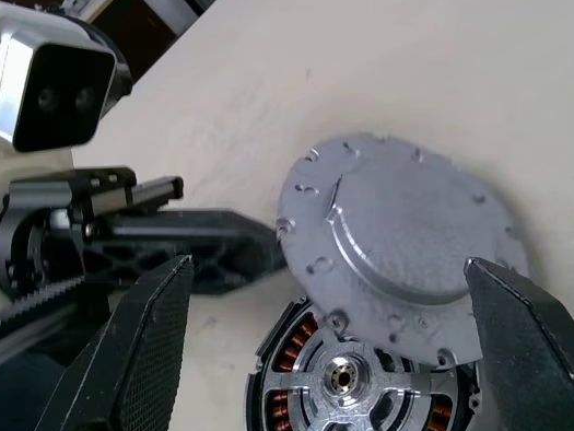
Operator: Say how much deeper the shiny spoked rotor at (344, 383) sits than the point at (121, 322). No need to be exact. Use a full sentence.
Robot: The front-to-back separation from the point at (121, 322) back to the shiny spoked rotor at (344, 383) is 0.08 meters.
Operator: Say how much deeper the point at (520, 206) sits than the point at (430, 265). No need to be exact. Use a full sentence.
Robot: The front-to-back separation from the point at (430, 265) back to the point at (520, 206) is 0.04 meters.
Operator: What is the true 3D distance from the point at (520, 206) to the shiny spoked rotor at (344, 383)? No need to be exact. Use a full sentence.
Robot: In the real scene, the point at (520, 206) and the shiny spoked rotor at (344, 383) are separated by 0.10 meters, point to point.
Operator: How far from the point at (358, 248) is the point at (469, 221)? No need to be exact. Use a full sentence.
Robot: Between the point at (469, 221) and the point at (358, 248), the distance is 0.04 meters.
